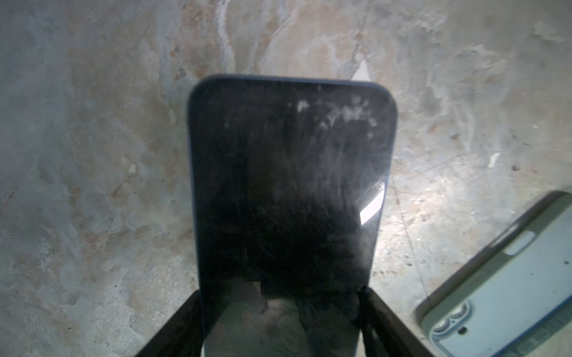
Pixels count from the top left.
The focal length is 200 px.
(1) From the camera's point of view, which is nearer: the surface at (x=105, y=346) or the surface at (x=450, y=156)? Reply in plain English.
Solution: Closer: the surface at (x=450, y=156)
(2) Determine whether the surface at (x=220, y=134) is positioned at a distance of less than 50 mm from the camera.
Solution: No
(3) Can you tell how far the surface at (x=196, y=221) is from the camera? I need it in millimetres. Reply in plain English.
Solution: Looks like 72 mm.
(4) What depth would a depth sensor at the camera report for the surface at (x=223, y=280)? I need it in millimetres. Reply in plain English.
Solution: The surface at (x=223, y=280) sits about 77 mm away.
(5) Give me the depth of the surface at (x=347, y=126). I need it in millimetres. Reply in plain English.
Solution: Roughly 66 mm from the viewpoint.
(6) What depth does the camera see the surface at (x=441, y=107) at? I need it in millimetres. Reply in plain English.
Solution: It's roughly 144 mm from the lens.
